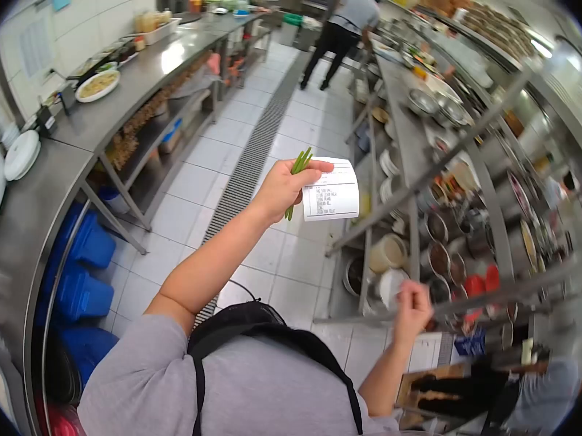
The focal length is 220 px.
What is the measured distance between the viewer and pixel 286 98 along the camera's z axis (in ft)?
7.403

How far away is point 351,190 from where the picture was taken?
30.7 centimetres

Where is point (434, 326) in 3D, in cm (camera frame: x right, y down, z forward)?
(70.9, 53.6, 84.4)

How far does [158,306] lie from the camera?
0.860 feet

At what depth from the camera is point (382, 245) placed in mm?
895

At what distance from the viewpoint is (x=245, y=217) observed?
0.286 m

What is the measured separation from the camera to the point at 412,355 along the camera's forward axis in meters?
1.411

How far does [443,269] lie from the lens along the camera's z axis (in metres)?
0.592

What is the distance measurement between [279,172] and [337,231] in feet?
4.619

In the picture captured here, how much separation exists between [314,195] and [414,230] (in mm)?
555

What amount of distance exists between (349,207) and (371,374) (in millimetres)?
326

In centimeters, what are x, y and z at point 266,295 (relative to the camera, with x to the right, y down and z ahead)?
(-15.1, 48.9, 134.1)

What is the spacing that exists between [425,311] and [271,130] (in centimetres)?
198.8

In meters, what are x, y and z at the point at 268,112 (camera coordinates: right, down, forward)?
(-0.219, -1.064, 2.073)

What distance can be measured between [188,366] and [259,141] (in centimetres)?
190.6

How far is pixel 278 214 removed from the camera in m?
0.297

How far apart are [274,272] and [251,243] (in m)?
1.132

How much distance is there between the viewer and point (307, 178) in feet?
0.956
